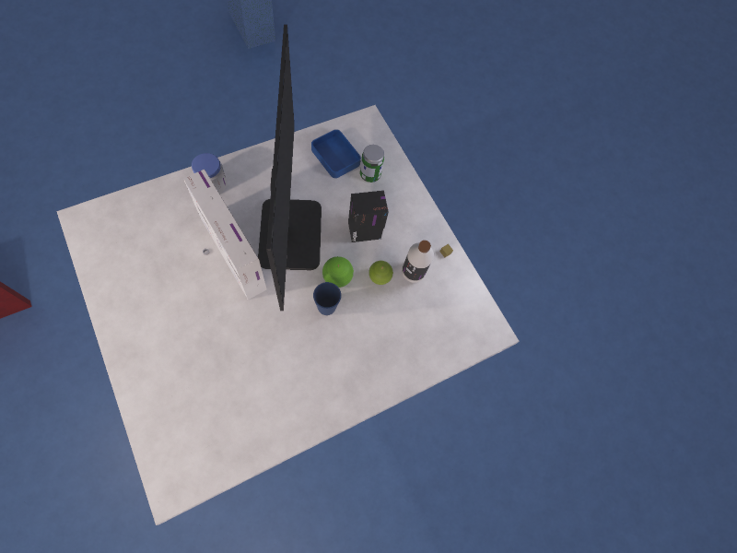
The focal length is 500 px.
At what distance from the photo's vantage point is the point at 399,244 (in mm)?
1440

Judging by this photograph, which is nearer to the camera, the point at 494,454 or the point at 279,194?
the point at 279,194

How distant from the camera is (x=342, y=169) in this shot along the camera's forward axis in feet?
4.88

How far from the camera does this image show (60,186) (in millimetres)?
2443

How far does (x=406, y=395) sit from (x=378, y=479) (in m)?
0.95

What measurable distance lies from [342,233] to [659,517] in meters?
1.85

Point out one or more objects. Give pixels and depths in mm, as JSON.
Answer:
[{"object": "bottle", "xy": [417, 261], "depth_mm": 1286}, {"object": "jar", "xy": [211, 169], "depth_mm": 1365}, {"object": "cup", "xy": [327, 298], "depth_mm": 1352}, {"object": "box", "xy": [226, 234], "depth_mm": 1182}]

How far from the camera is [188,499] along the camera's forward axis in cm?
114.2

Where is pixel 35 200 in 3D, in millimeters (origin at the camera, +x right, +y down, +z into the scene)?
(-1598, -365, 2403)

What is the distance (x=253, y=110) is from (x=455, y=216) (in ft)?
4.05

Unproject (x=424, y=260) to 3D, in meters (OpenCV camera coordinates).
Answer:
(0.143, -0.041, 1.282)

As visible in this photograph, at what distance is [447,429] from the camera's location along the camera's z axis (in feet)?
7.10

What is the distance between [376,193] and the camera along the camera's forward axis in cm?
131.7

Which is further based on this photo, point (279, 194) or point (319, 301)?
point (319, 301)

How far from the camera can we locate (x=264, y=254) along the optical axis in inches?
54.32

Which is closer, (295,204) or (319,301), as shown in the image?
(319,301)

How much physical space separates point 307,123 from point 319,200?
1.40 meters

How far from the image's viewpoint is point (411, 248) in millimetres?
1301
